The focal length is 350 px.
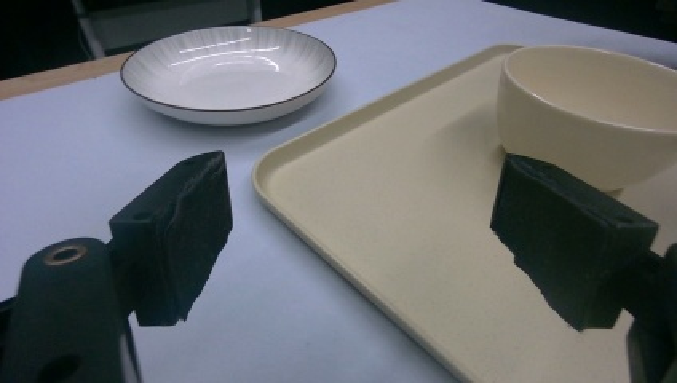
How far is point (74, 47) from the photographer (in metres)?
1.430

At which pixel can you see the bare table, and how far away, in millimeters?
[72,150], 251 millimeters

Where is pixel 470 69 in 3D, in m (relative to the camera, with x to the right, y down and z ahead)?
(0.142, -0.132, 0.373)

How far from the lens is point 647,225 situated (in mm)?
67

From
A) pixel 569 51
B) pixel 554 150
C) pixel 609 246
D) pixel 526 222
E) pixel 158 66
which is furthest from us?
pixel 158 66

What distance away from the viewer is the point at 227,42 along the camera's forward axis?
36.1 centimetres

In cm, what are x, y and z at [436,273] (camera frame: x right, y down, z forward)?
(5.1, 4.3, 18.0)

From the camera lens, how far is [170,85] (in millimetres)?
315

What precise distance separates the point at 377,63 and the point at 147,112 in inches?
9.41

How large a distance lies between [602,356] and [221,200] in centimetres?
17.4

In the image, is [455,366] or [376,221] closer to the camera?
[455,366]

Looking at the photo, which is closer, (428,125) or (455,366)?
(455,366)

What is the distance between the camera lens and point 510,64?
0.241 m

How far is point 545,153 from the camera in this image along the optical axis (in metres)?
0.208

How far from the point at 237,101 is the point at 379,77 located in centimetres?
14.8

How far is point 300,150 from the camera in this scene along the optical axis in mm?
248

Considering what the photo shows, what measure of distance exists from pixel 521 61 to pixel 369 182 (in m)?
0.146

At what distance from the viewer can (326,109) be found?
0.306 m
